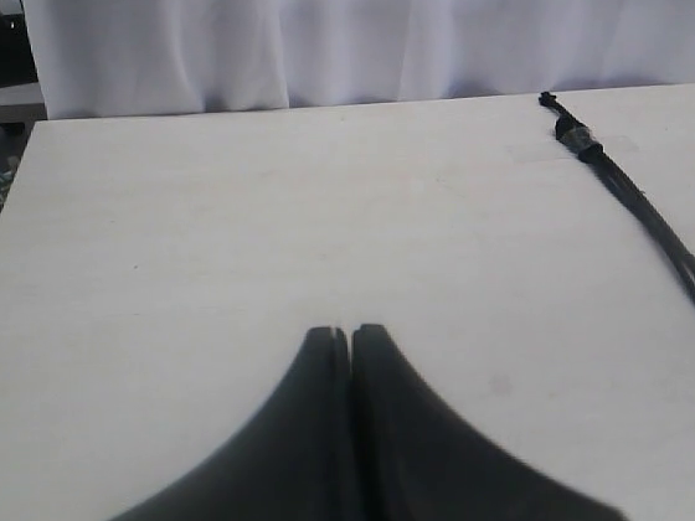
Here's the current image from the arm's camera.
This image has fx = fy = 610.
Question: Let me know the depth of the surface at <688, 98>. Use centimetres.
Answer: 71.3 centimetres, roughly.

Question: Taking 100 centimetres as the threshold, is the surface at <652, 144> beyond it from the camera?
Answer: no

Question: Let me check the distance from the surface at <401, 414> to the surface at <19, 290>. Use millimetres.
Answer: ~491 millimetres

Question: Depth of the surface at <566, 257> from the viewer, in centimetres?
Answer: Depth: 53.3 centimetres.

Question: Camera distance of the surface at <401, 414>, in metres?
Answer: I'd estimate 0.083 metres.

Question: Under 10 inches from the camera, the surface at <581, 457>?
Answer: no

